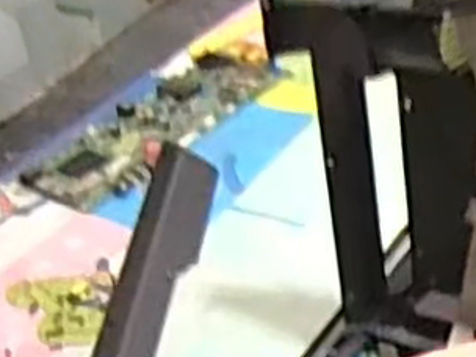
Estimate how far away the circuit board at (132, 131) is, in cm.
104.6
